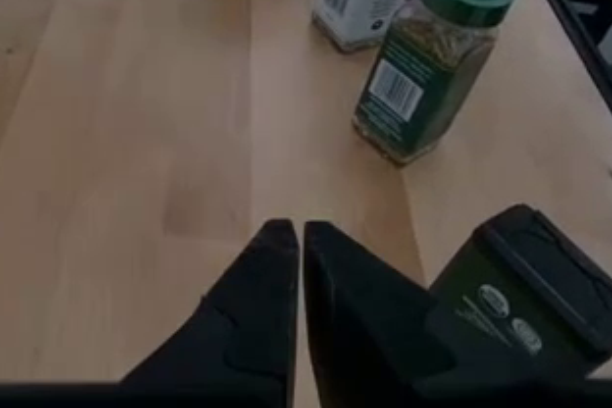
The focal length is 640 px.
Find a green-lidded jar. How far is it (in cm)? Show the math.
Pixel: (446, 26)
Opposite edges: (387, 37), (473, 80)
Size in the image = sqrt((473 - 387)^2 + (80 - 37)^2) = 96 px
Physical size: about 4.9 cm
Distance = focal length * physical size / size in the image = 640 * 4.9 / 96 = 32.7 cm
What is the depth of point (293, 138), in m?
0.362
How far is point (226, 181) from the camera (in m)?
0.332
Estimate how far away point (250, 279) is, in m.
0.081
